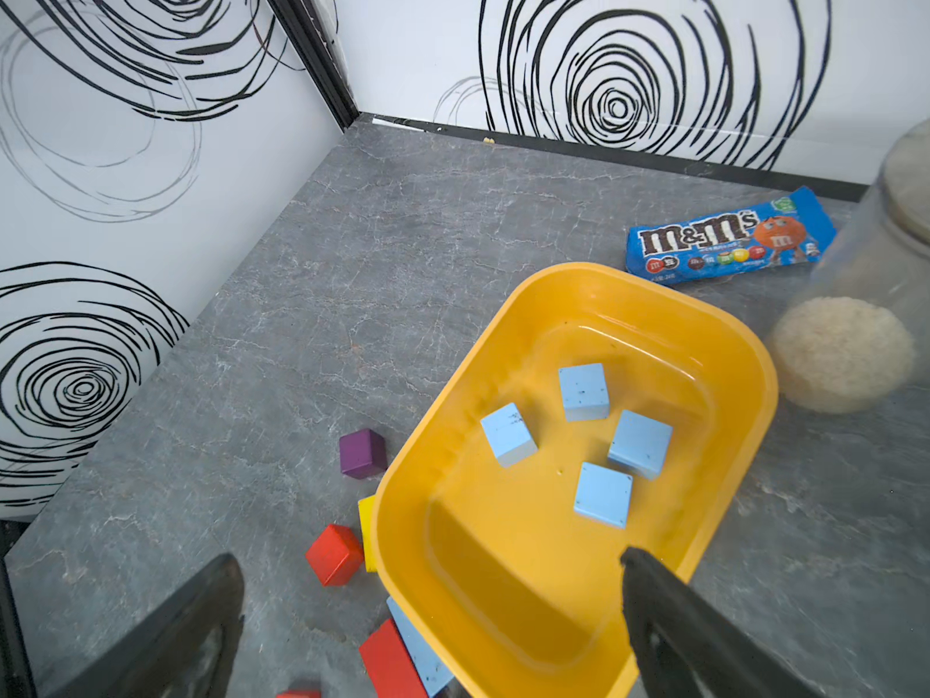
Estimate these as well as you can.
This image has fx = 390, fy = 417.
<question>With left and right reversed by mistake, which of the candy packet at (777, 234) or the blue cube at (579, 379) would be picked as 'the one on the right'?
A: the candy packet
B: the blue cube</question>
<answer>B</answer>
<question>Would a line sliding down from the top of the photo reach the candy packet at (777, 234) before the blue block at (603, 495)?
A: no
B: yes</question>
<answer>B</answer>
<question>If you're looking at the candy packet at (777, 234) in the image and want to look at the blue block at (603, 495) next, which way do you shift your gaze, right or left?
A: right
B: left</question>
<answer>B</answer>
